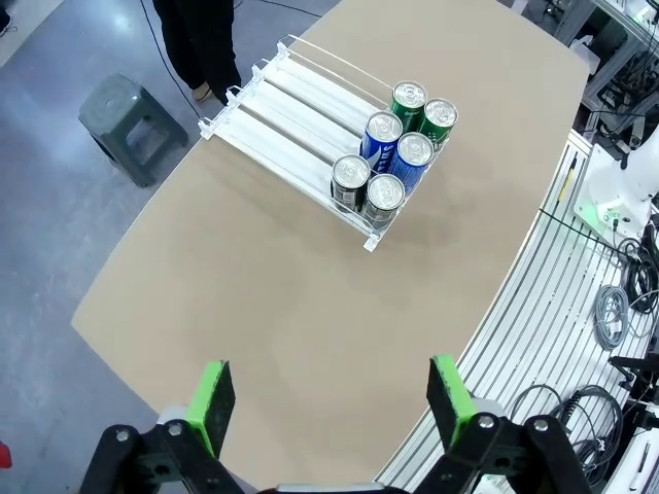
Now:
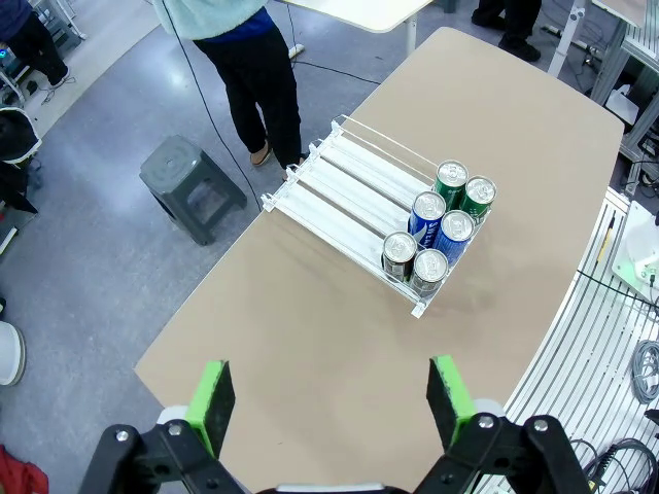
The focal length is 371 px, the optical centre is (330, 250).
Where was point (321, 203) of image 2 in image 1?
[264, 128]
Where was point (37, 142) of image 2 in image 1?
out of view
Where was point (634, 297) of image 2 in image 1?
[596, 240]
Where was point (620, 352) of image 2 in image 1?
[582, 296]
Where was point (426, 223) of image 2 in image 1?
[381, 146]
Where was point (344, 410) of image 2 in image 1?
[294, 353]
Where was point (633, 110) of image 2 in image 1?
[594, 61]
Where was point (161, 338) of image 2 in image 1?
[95, 284]
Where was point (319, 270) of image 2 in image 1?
[262, 200]
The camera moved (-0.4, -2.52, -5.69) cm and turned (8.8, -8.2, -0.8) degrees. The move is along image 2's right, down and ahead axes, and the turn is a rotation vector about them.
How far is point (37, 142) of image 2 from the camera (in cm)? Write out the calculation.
Same point in image 1: out of view, so can't triangulate
Depth ~ 188.7 cm
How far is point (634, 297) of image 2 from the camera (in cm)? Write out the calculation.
Same point in image 1: (596, 240)
Lens distortion: too large to triangulate
Depth ~ 69.7 cm
